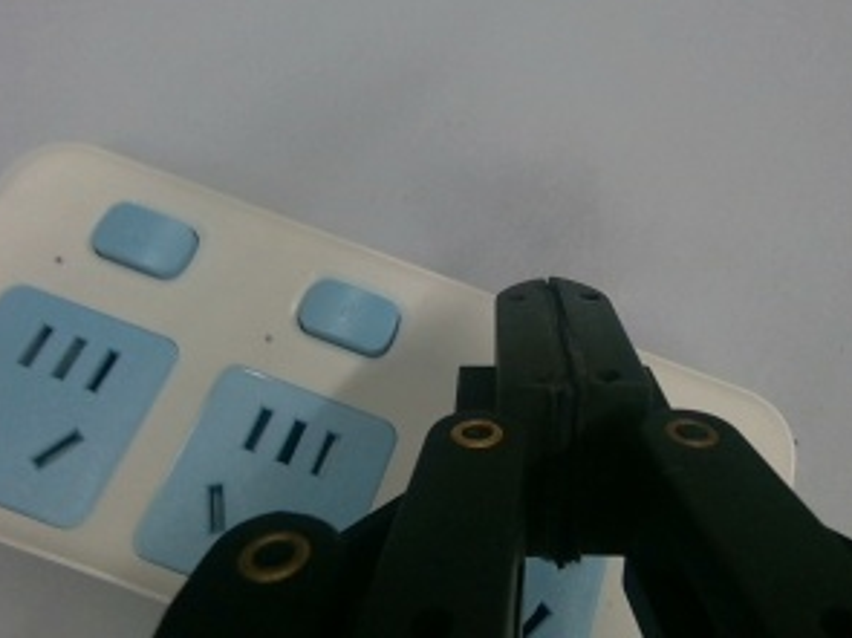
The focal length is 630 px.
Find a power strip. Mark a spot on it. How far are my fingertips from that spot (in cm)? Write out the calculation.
Where the fingertips would meet: pixel (541, 333), depth: about 11.4 cm
Power strip: pixel (166, 368), depth: about 11.2 cm
Forward = object depth - fingertip depth = 11.2 - 11.4 = -0.2 cm
Right of the fingertips: about -6.7 cm
Down from the fingertips: about 0.6 cm
Distance = sqrt(forward^2 + right^2 + down^2) = sqrt((-0.2)^2 + (-6.7)^2 + 0.6^2) = 6.7 cm
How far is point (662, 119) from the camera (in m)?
0.190
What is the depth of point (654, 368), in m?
0.121
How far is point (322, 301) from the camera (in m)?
0.119
